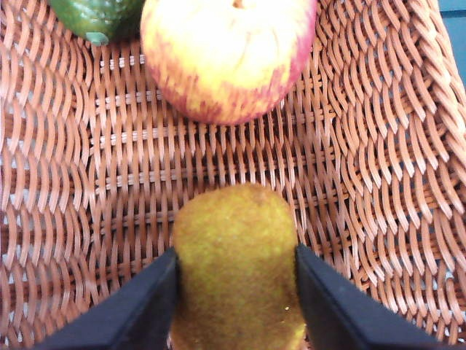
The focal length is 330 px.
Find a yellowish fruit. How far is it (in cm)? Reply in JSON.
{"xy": [237, 270], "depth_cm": 10.9}
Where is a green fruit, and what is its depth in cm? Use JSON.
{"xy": [98, 14], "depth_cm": 14.5}
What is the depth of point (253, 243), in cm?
11.2
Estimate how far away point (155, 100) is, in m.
0.175
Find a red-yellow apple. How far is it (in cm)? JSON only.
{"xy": [229, 51], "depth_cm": 11.5}
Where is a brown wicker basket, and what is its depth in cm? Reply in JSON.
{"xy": [378, 146], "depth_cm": 15.6}
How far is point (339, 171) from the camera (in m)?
0.176
